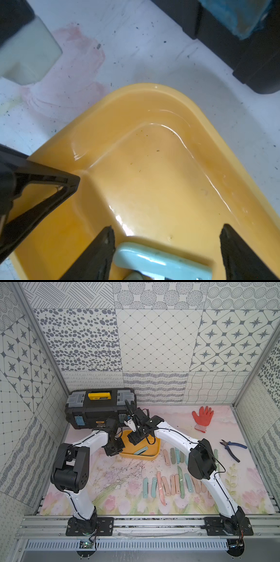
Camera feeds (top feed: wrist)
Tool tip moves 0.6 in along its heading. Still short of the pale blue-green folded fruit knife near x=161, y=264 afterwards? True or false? true
